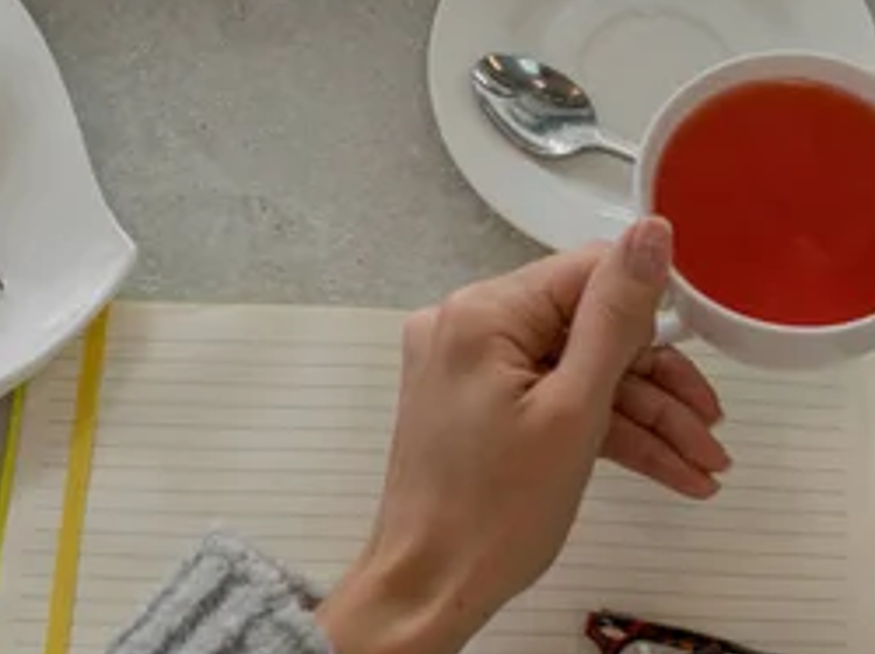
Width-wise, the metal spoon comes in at 0.03 metres.
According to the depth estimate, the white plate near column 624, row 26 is 0.94 metres from the camera.
